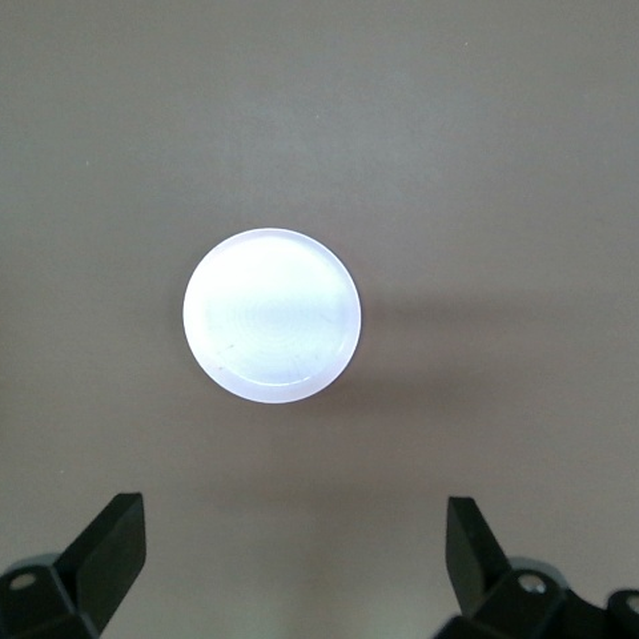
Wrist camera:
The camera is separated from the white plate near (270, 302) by 54.8 centimetres.
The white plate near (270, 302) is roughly 18.5 centimetres across.
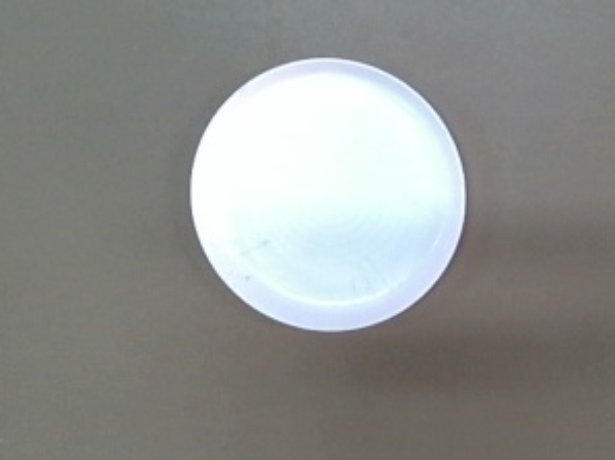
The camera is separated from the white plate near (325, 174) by 54.9 centimetres.
